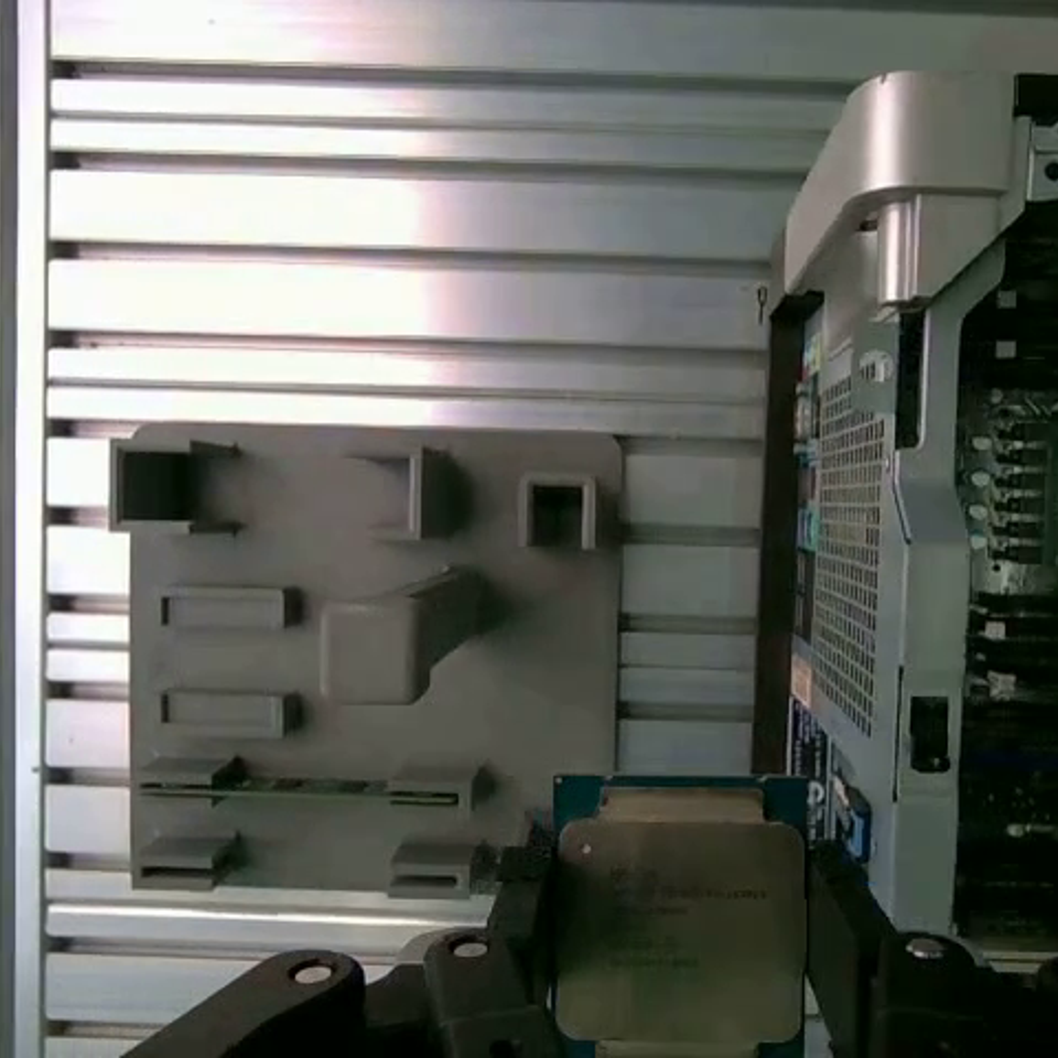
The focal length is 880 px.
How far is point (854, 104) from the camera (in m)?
0.23
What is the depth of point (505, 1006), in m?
0.10
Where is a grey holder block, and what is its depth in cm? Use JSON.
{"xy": [382, 644], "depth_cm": 24.8}
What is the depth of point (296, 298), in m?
0.39
